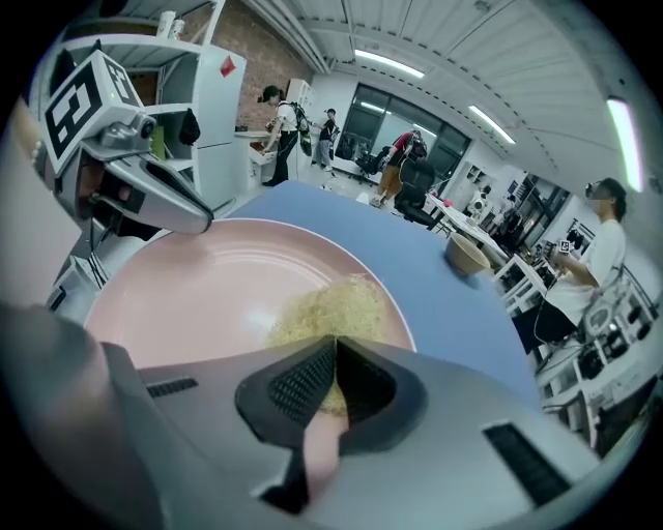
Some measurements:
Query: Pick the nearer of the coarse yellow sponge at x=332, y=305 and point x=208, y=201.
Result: coarse yellow sponge at x=332, y=305
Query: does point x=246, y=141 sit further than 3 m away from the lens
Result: nope
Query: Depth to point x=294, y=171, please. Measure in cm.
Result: 215.6
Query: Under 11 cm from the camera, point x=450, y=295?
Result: nope
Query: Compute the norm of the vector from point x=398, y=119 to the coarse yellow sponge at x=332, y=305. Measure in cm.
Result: 485.5
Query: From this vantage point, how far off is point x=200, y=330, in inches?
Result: 3.7
